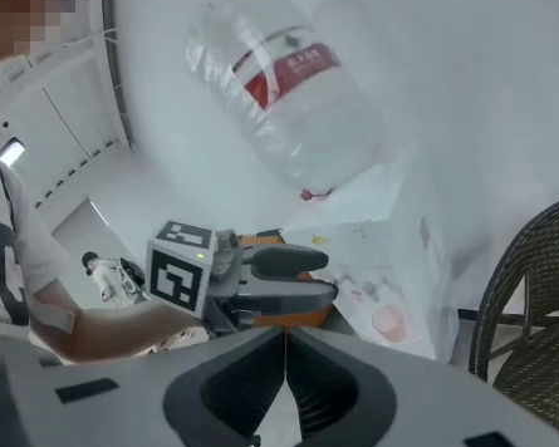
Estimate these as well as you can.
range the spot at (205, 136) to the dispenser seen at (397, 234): 116.5cm
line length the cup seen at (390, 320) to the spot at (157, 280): 53.3cm
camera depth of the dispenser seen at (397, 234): 26.3cm
